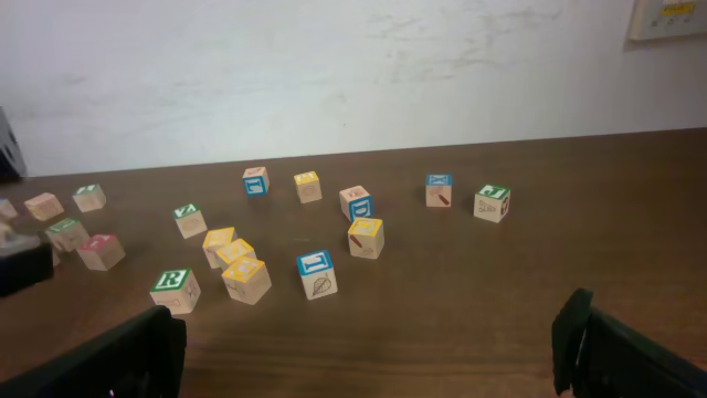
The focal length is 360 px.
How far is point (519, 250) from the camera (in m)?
0.367
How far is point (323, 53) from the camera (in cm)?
56.3
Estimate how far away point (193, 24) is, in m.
0.558
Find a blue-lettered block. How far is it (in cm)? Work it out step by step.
Pixel: (256, 181)
Endpoints: (256, 167), (256, 195)
Size in pixels = 195 - 167 = 28 px
Actual size ≈ 4.2 cm
Depth = focal length × actual size / size in pixels = 360 × 4.2 / 28 = 54.0 cm
